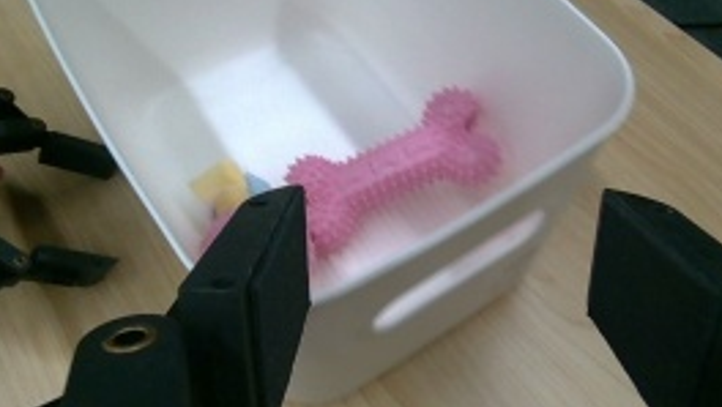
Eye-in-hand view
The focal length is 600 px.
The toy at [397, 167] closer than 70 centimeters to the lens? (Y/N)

Y

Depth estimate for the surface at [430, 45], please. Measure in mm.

342 millimeters

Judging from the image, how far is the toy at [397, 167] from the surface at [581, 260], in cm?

12.5 centimeters

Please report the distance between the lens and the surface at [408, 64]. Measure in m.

0.369 meters

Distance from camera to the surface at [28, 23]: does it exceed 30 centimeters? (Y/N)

Y

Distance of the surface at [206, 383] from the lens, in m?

0.077 meters

